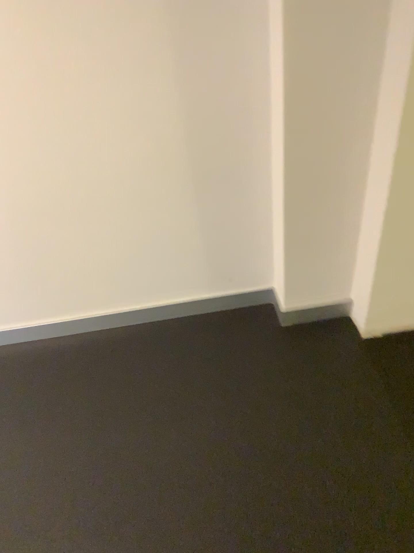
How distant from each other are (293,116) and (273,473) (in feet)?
3.26

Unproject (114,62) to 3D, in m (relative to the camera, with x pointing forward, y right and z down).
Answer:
(1.17, -0.24, -0.54)

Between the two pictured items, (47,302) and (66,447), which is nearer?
(66,447)

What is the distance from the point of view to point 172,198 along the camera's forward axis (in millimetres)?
1462

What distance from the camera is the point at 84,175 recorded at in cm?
138

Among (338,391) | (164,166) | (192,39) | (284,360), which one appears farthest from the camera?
(284,360)

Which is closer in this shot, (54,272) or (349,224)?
(349,224)

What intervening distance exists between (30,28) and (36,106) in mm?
190

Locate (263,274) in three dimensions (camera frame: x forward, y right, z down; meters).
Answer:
(1.72, 0.21, 0.00)

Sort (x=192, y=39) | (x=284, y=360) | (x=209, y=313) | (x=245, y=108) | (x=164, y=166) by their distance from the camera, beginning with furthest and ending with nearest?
(x=209, y=313) → (x=284, y=360) → (x=164, y=166) → (x=245, y=108) → (x=192, y=39)

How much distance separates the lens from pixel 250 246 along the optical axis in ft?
5.32

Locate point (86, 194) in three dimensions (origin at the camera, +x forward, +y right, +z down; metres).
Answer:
(1.42, -0.38, -0.25)

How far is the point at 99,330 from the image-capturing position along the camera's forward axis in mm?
1805

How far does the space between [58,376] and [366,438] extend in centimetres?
107

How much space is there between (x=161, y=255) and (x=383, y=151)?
31.1 inches

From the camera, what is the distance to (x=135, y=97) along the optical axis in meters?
1.23

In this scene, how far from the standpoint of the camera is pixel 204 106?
1267 mm

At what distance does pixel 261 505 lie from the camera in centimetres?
127

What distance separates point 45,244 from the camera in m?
1.53

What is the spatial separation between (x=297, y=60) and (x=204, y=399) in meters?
1.05

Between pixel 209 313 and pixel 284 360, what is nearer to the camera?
pixel 284 360

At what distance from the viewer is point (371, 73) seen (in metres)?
1.13

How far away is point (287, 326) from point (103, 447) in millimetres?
769
